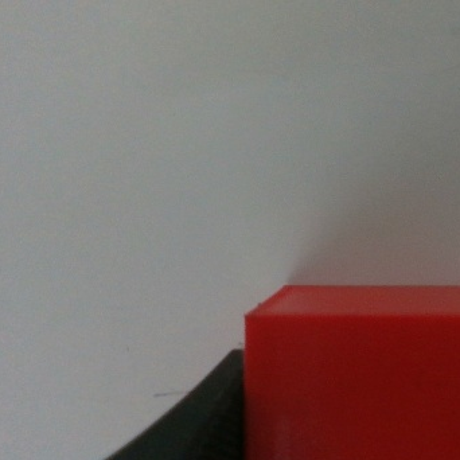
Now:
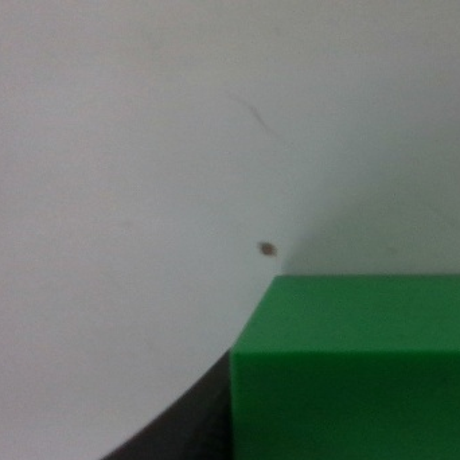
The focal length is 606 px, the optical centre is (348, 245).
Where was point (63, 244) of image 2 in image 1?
out of view
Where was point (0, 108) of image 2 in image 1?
out of view
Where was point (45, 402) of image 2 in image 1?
out of view
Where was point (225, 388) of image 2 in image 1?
on the gripper
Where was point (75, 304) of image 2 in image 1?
out of view
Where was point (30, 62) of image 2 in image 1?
out of view
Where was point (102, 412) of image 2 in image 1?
out of view
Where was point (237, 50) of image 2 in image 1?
out of view
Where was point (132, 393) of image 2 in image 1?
out of view
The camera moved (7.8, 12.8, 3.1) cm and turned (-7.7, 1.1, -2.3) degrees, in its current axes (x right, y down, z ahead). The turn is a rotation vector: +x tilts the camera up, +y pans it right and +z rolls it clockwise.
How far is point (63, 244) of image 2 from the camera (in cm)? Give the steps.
In image 1: out of view, so can't triangulate
Depth ≈ 12.9 cm
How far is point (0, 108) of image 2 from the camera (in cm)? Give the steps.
In image 1: out of view, so can't triangulate
Depth ≈ 12.5 cm
